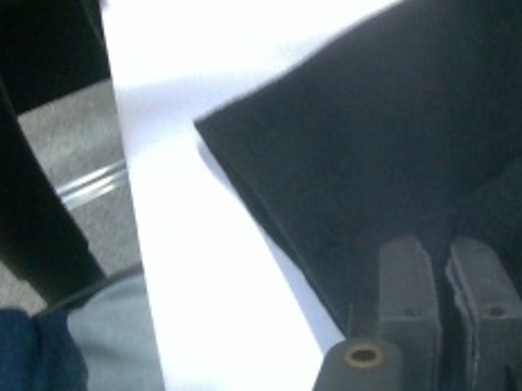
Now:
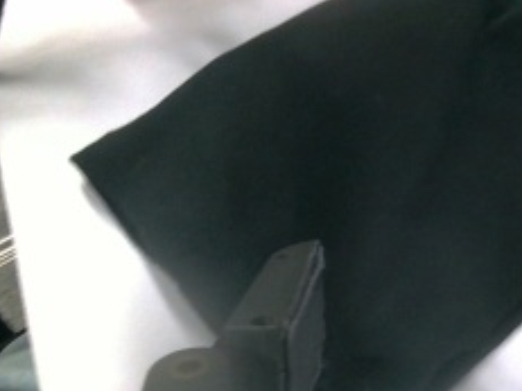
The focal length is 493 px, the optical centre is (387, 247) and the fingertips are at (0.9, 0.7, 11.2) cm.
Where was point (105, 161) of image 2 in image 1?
[233, 130]
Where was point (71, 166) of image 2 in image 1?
[195, 129]
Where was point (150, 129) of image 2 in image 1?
[279, 104]
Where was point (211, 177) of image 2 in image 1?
[339, 154]
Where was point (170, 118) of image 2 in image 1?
[298, 94]
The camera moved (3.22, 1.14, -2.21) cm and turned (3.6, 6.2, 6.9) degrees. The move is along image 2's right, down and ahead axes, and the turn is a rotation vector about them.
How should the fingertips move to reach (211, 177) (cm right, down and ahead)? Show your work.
Same point in image 1: (339, 154)
Lens distortion: small
With the camera's turn undone = (339, 154) rotated by (-3.6, -6.2, -6.9) degrees = (276, 194)
Disparity in x = 276 − 211 = 65 px
Pixels from centre = 276 − 387 = -111 px
Depth = (focal length × move right − pixels from centre × move ahead) ÷ disparity = (493 × 3.22 − (-111) × (-2.21)) ÷ 65 = (1587.46 − 245.31) ÷ 65 = 1342.15 ÷ 65 = 20.6 cm
Right of the camera = (x − centre x) × depth ÷ focal length = (211 − 387) × 20.6 ÷ 493 = -7.4 cm
Down from the camera = (y − centre y) × depth ÷ focal length = (177 − 247) × 20.6 ÷ 493 = -2.9 cm
From the fingertips = (right, down, depth) − fingertips = (-7.4, -2.9, 20.6) − (0.9, 0.7, 11.2) = (-8.3, -3.6, 9.4) cm
Between the fingers? no
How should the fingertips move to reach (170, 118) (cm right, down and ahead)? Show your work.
Same point in image 1: (298, 94)
Lens distortion: small
With the camera's turn undone = (298, 94) rotated by (-3.6, -6.2, -6.9) degrees = (227, 139)
Disparity in x = 227 − 170 = 57 px
Pixels from centre = 227 − 387 = -160 px
Depth = (focal length × move right − pixels from centre × move ahead) ÷ disparity = (493 × 3.22 − (-160) × (-2.21)) ÷ 57 = (1587.46 − 353.6) ÷ 57 = 1233.86 ÷ 57 = 21.6 cm
Right of the camera = (x − centre x) × depth ÷ focal length = (170 − 387) × 21.6 ÷ 493 = -9.5 cm
Down from the camera = (y − centre y) × depth ÷ focal length = (118 − 247) × 21.6 ÷ 493 = -5.7 cm
From the fingertips = (right, down, depth) − fingertips = (-9.5, -5.7, 21.6) − (0.9, 0.7, 11.2) = (-10.4, -6.4, 10.4) cm
Between the fingers? no
